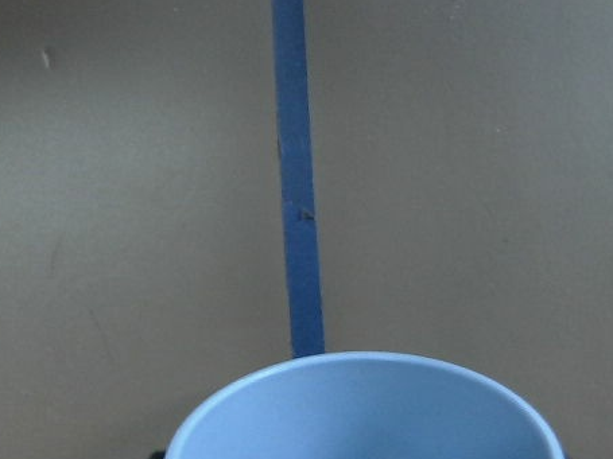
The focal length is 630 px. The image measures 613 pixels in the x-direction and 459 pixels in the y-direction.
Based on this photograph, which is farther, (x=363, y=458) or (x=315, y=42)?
(x=315, y=42)

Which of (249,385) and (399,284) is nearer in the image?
(249,385)

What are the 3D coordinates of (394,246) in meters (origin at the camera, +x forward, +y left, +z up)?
(0.192, -0.027, -0.005)

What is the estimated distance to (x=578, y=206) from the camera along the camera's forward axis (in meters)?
0.197

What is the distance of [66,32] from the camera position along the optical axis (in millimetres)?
190

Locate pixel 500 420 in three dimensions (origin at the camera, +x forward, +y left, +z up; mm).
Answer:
(142, -44, -44)

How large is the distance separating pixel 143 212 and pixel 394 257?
0.252 feet

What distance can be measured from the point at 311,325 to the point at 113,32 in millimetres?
107

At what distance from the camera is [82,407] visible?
0.181 m

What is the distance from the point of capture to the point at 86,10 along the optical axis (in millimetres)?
191

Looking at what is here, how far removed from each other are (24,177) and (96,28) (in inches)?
1.96

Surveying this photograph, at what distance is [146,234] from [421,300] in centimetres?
8.5

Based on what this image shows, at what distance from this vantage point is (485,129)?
0.197 m

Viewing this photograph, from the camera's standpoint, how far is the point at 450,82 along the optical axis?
0.198m

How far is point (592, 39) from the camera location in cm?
20.3

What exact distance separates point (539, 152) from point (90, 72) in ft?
0.462

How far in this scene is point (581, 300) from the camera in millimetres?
195

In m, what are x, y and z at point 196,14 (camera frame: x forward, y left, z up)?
(0.194, 0.034, 0.066)

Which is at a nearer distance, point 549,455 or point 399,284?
point 549,455

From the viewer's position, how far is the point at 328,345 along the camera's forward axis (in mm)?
188

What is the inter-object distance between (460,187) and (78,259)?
117 mm
